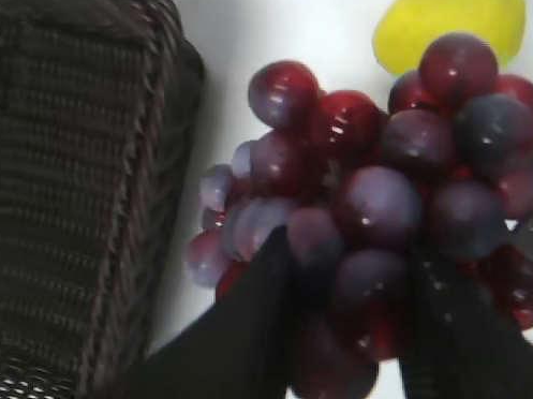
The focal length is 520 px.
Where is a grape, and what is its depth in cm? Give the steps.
Location: (379, 196)
Opposite edges: (344, 185), (414, 234)
Apparent size = √((414 - 344)² + (234 - 185)²) = 85 px
True size ≈ 1.7 cm
Distance from the camera = focal length · true size / apparent size = 520 · 1.7 / 85 = 10.4 cm
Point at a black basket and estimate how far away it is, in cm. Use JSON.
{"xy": [68, 164], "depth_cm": 38.5}
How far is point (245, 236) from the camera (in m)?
0.118
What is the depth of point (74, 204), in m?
0.384
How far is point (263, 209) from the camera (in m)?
0.119
